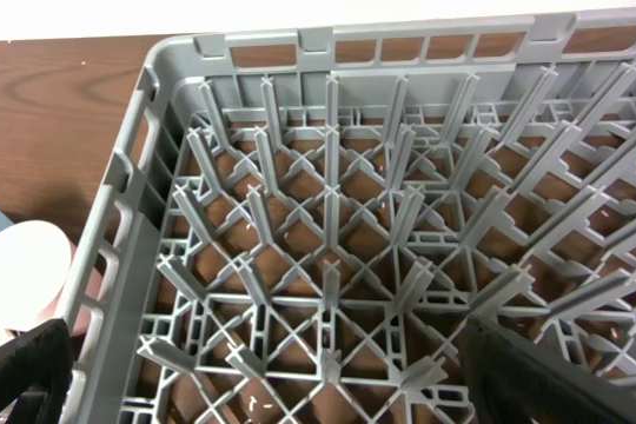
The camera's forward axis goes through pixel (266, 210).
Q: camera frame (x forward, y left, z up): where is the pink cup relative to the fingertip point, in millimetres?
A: (167, 172, -9)
